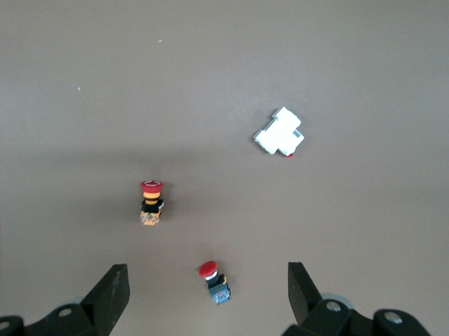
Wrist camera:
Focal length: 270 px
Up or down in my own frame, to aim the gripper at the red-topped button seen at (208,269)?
Down
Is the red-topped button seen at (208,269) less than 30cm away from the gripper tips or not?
No
